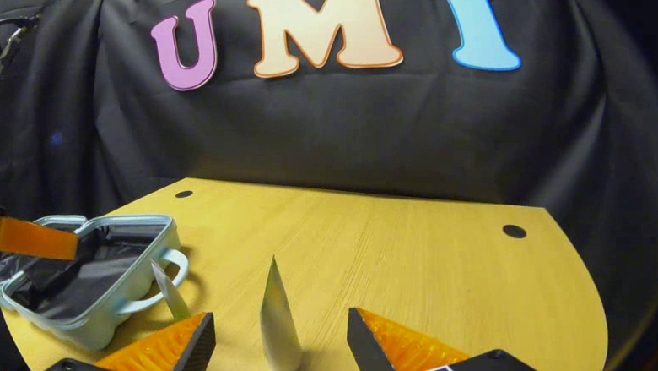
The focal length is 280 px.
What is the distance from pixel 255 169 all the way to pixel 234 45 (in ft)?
1.356

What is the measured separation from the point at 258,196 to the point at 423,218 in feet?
1.339

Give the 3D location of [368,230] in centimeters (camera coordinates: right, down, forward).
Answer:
(7.5, 9.3, 49.5)

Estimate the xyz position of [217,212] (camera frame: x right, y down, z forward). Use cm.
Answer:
(-26.2, 7.2, 59.4)

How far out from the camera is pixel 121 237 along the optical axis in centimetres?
41.4

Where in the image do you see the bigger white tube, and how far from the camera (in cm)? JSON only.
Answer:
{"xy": [278, 321], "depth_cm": 17.8}

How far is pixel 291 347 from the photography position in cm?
19.5

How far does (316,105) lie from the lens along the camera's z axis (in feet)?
2.087

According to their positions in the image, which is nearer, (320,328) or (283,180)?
(320,328)

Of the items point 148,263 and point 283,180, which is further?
point 283,180

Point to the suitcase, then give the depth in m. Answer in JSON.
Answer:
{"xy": [93, 279], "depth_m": 0.305}

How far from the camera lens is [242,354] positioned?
22.5 cm

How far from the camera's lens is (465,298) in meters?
0.294

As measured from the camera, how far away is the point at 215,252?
43.4 centimetres

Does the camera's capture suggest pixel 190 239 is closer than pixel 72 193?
Yes

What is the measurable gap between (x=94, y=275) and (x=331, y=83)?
68.6cm

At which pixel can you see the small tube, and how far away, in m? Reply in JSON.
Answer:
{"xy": [170, 290], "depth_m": 0.214}

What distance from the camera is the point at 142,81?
2.345 ft

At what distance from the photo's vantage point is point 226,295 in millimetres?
327

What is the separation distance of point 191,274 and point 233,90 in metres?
0.549
